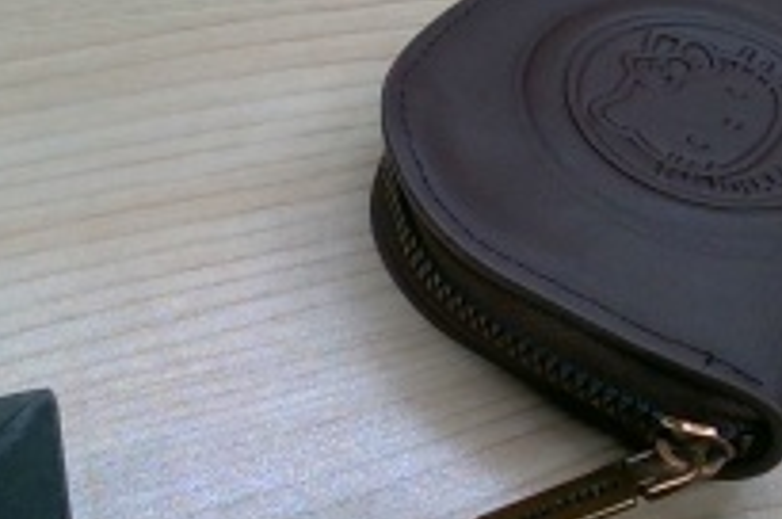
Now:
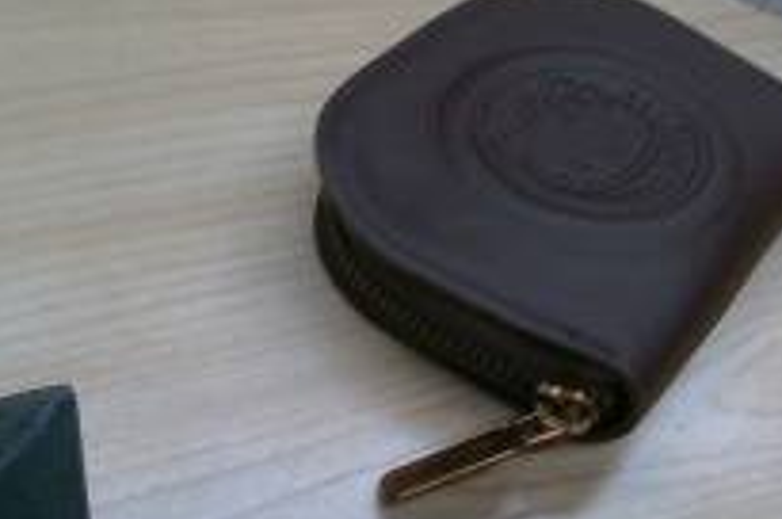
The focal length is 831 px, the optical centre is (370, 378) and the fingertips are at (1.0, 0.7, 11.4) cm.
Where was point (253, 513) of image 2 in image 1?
out of view
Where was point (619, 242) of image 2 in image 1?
[751, 240]
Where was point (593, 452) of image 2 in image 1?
[714, 490]
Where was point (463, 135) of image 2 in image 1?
[555, 106]
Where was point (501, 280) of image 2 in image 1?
[615, 290]
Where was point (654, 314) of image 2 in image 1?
out of view
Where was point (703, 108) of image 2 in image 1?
out of view
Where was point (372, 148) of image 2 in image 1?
[449, 122]
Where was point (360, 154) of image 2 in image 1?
[434, 129]
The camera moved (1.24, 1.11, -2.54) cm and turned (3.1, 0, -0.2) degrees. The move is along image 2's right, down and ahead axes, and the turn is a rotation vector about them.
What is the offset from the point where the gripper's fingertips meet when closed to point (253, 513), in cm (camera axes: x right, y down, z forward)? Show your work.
Same point in image 1: out of view, so can't triangulate
Depth by eye ≈ 14.1 cm
Right of the camera = (x − centre x) × depth / focal length = (253 − 370) × 14.1 / 831 = -2.0 cm
Down from the camera = (y − centre y) × depth / focal length = (513 − 378) × 14.1 / 831 = 2.3 cm
Offset = (right, down, depth) − fingertips = (-2.0, 2.3, 14.1) − (1.0, 0.7, 11.4) = (-3.0, 1.6, 2.7) cm
Between the fingers? no
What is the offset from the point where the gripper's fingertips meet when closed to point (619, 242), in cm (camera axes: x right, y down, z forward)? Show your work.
Same point in image 1: (751, 240)
Lens distortion: small
With the camera's turn undone = (751, 240) rotated by (-3.1, 0, 0.2) degrees = (749, 287)
Parallax in x = 749 − 619 = 130 px
Pixels from centre = 749 − 370 = 379 px
Depth = (focal length × move right − pixels from centre × move ahead) / parallax = (831 × 1.24 − 379 × (-2.54)) / 130 = (1030.44 − (-962.66)) / 130 = 1993.1 / 130 = 15.3 cm
Right of the camera = (x − centre x) × depth / focal length = (619 − 370) × 15.3 / 831 = 4.6 cm
Down from the camera = (y − centre y) × depth / focal length = (242 − 378) × 15.3 / 831 = -2.5 cm
Offset = (right, down, depth) − fingertips = (4.6, -2.5, 15.3) − (1.0, 0.7, 11.4) = (3.6, -3.2, 3.9) cm
Between the fingers? no
